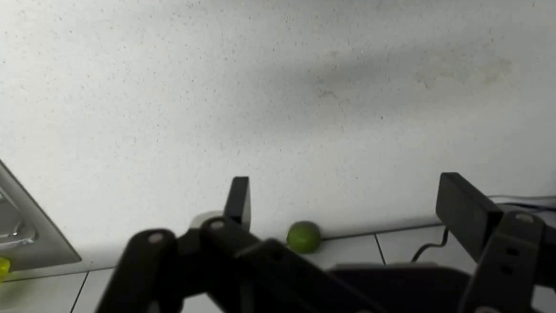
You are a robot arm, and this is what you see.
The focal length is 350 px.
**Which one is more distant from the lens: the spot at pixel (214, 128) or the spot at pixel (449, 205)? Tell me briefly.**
I'd go with the spot at pixel (214, 128).

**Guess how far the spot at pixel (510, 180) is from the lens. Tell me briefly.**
Estimated at 63.5 centimeters.

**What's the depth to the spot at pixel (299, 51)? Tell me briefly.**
It's 46.4 centimeters away.

